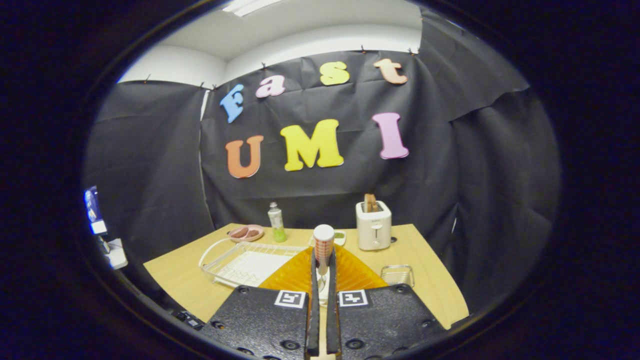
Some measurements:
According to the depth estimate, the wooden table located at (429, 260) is thirty-nine centimetres from the camera.
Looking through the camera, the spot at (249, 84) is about eighty-eight centimetres away.
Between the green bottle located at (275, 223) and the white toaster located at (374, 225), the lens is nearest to the white toaster.
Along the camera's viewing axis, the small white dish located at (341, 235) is seventy-one centimetres out.
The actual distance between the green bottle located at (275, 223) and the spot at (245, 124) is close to seventy-seven centimetres.
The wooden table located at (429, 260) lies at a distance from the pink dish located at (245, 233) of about eighty-five centimetres.
